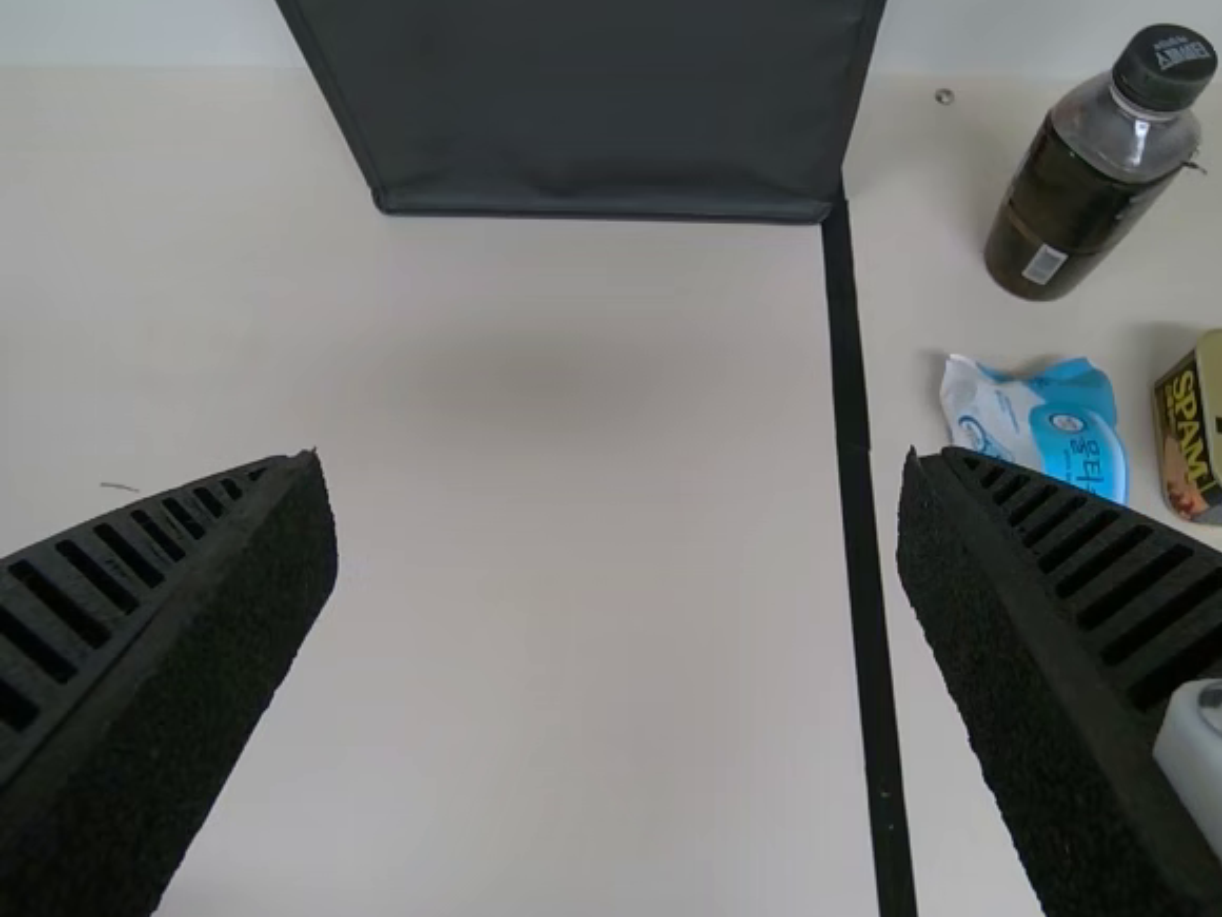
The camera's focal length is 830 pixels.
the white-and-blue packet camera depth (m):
0.411
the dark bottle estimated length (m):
0.168
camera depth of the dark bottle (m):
0.419
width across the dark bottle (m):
0.072
